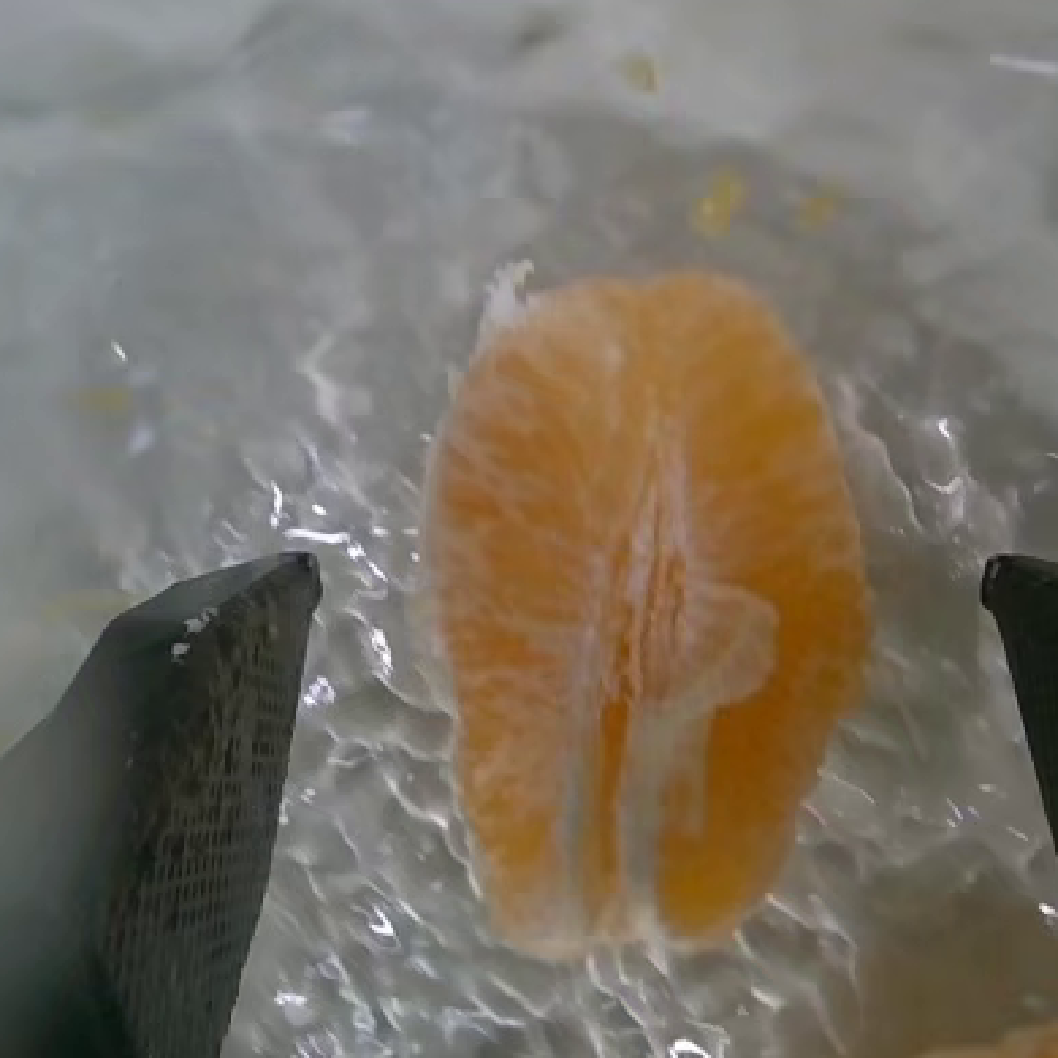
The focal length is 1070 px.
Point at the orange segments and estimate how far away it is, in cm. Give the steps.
Location: (647, 598)
Endpoints: (439, 638), (867, 584)
Size in the image = sqrt((867 - 439)^2 + (638 - 584)^2) = 431 px
Real size: about 4.0 cm
Distance from the camera = focal length * real size / size in the image = 1070 * 4.0 / 431 = 9.9 cm
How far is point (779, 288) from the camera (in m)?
0.11
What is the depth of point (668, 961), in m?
0.11
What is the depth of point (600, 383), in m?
0.10
